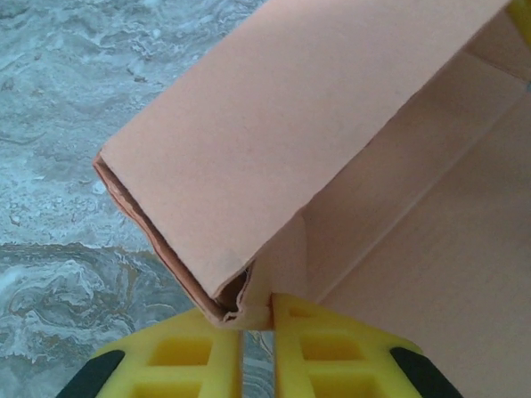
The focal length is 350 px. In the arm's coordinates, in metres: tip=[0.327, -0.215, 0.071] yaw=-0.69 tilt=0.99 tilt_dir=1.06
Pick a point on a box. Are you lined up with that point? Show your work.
Box: pixel (336, 161)
Where the gripper would land if it went straight down: (255, 316)
Offset right in the picture ~ 0.026 m
Offset up in the picture ~ 0.019 m
Picture right, in the arm's axes = (cos(yaw), sin(yaw)) = (cos(-0.69), sin(-0.69)) = (0.771, -0.637)
Picture up, in the arm's axes = (-sin(yaw), cos(yaw)) = (0.637, 0.771)
Move = offset right * picture right + offset up * picture up = 0.026 * (0.771, -0.637) + 0.019 * (0.637, 0.771) = (0.032, -0.002) m
New position = tip + move = (0.327, -0.215) + (0.032, -0.002) = (0.359, -0.217) m
Length of the move = sqrt(0.032**2 + (-0.002)**2) = 0.032 m
Lined up (within 0.02 m)? 0.032 >= 0.02, so no
